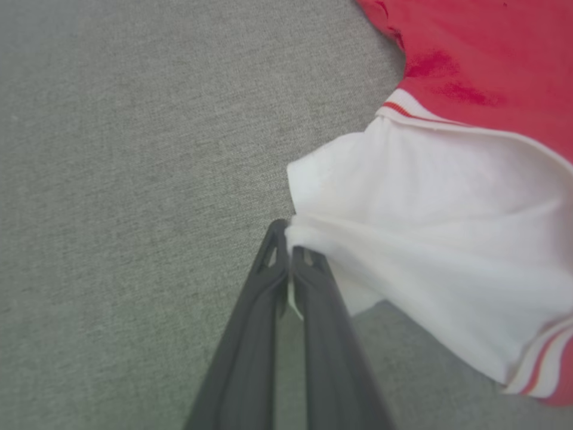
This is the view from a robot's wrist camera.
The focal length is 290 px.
The distance from the camera to the spot at pixel [337, 197] comes out to 0.126 meters.
The distance from the camera to the spot at pixel [177, 30] comes out to 0.181 meters.
The distance from the camera to the spot at pixel [23, 340] comes out to 0.132 meters.
The distance from the camera to the spot at pixel [143, 282] comes out to 0.131 meters.
The distance from the camera to the spot at pixel [156, 337] comes out to 0.125 meters.
The distance from the camera to the spot at pixel [464, 352] comes out to 0.109 meters.
The spot at pixel [119, 163] is at a depth of 0.151 meters.
Going straight from the spot at pixel [119, 163] to the spot at pixel [23, 340] covers 0.089 meters.
